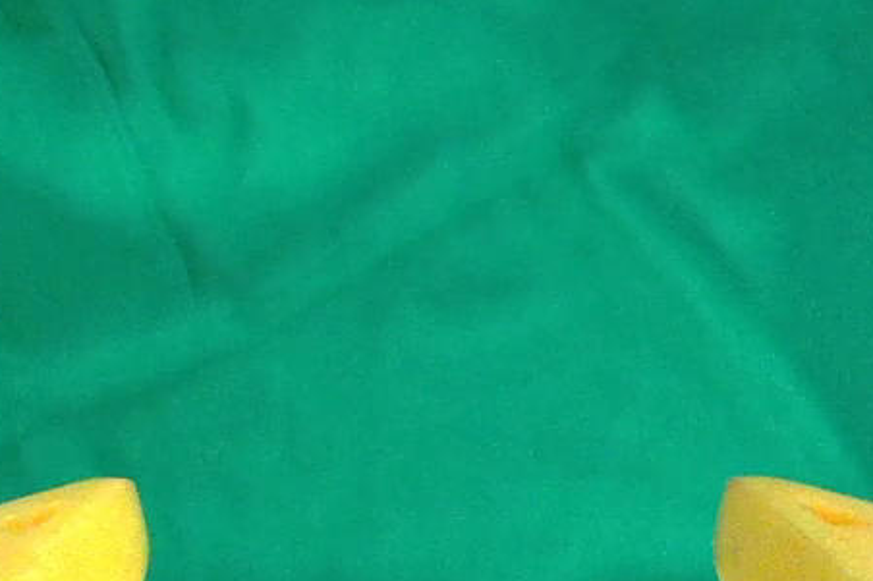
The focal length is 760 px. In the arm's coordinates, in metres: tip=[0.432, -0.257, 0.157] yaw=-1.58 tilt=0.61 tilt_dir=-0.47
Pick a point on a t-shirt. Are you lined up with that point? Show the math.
T-shirt: pixel (435, 153)
Spot straight below the gripper: (290, 391)
Offset right in the picture ≈ 0.044 m
Offset up in the picture ≈ 0.072 m
Picture right, in the arm's axes = (cos(yaw), sin(yaw)) = (cos(-1.58), sin(-1.58)) = (-0.009, -1.000)
Picture up, in the arm's axes = (-sin(yaw), cos(yaw)) = (1.000, -0.009)
Move = offset right × picture right + offset up × picture up = 0.044 × (-0.009, -1.000) + 0.072 × (1.000, -0.009) = (0.072, -0.045) m
Target = tip + move = (0.432, -0.257) + (0.072, -0.045) = (0.504, -0.302) m
Distance to move = √(0.072² + (-0.045)²) = 0.085 m
Lined up (within 0.02 m)? 0.085 ≥ 0.02, so no
